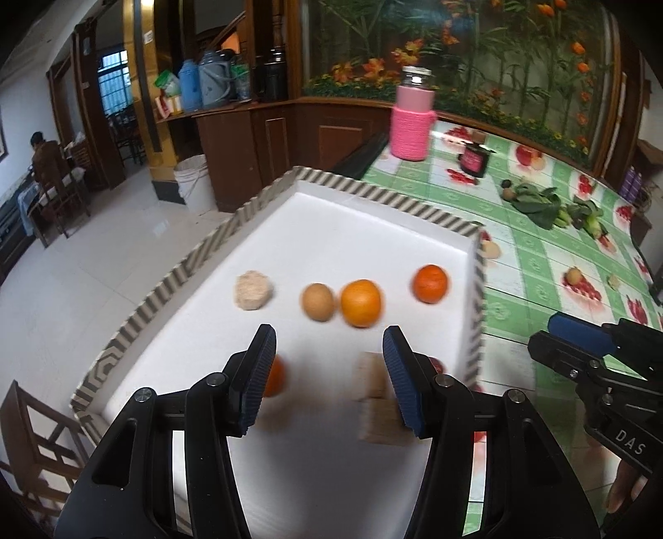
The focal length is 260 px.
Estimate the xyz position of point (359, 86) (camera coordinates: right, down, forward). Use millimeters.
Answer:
(154, -936, 1046)

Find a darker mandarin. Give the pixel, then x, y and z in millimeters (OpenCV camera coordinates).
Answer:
(430,283), at (82, 10, 195)

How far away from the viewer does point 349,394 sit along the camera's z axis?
15.5 cm

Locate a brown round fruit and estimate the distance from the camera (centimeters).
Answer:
(317, 301), 18.0 centimeters

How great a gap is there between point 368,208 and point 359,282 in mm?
127

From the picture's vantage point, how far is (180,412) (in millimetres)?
64

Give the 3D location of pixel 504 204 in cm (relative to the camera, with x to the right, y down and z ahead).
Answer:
(29.6, -11.2, 34.8)

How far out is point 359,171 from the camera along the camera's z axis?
0.381 metres

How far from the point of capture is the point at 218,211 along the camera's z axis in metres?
1.681

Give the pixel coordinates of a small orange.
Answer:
(276, 375)

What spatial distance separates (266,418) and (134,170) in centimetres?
390.8

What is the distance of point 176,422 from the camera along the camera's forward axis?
0.061 m

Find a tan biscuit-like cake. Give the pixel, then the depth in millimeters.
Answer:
(254, 290), 186 millimeters

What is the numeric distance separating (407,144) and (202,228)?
4.927 ft

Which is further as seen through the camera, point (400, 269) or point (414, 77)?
point (414, 77)

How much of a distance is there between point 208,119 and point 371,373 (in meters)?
1.559

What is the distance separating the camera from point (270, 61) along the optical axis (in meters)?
0.999

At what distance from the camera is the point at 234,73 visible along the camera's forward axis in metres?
1.070

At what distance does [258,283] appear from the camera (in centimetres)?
18.9

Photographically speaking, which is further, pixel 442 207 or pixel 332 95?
pixel 332 95

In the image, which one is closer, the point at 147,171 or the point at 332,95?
the point at 332,95
